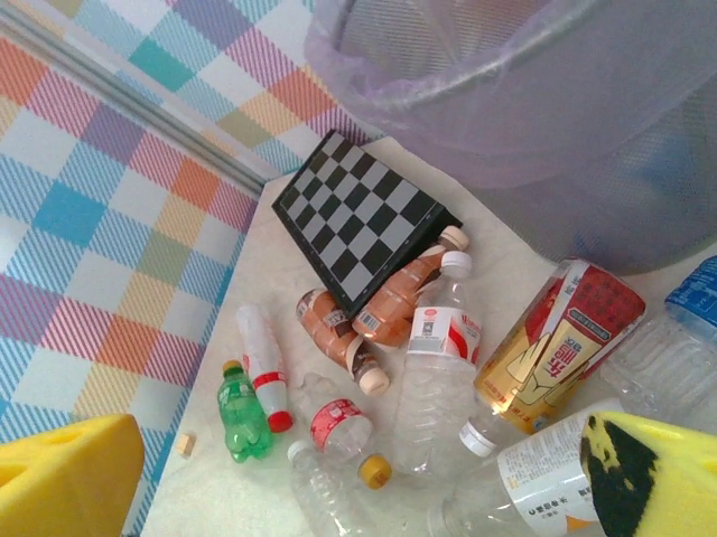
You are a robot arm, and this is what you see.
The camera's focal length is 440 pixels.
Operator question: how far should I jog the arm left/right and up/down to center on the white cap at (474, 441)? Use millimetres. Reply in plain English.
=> Move the gripper 100 mm to the right and 221 mm down.
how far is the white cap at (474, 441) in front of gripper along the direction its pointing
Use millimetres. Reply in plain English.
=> Around 201 mm forward.
